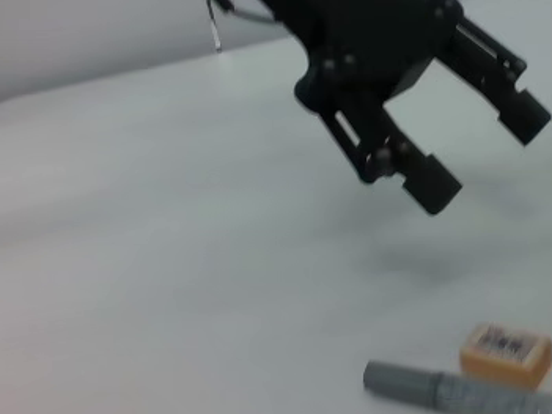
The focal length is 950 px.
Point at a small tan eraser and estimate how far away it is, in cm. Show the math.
Location: (516, 358)
Endpoints: (464, 346), (550, 365)
Span in the image = √((550 − 464)² + (365 − 346)²) = 88 px
True span ≈ 3.5 cm
Depth = focal length × true span / span in the image = 950 × 3.5 / 88 = 37.8 cm
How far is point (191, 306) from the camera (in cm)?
47.5
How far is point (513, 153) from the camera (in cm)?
58.4
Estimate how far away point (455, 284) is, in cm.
46.1
